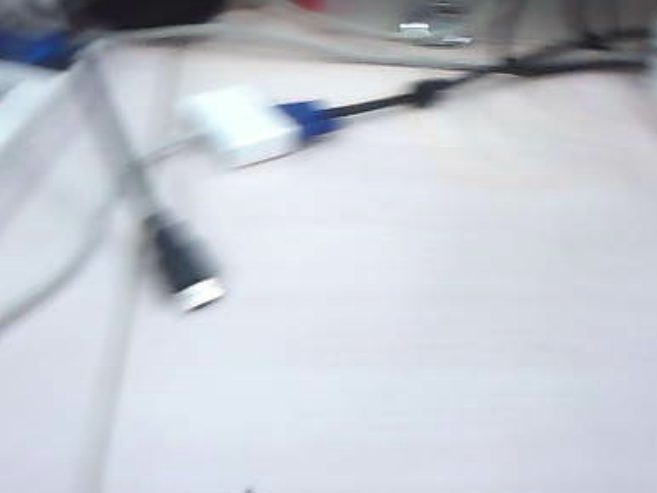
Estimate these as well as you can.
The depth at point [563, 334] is 33.2 cm.
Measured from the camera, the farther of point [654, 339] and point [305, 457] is point [654, 339].
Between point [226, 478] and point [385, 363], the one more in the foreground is point [226, 478].
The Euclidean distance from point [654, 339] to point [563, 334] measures 3.9 cm.
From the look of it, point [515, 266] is 36.7 cm from the camera.
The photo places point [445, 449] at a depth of 27.8 cm.
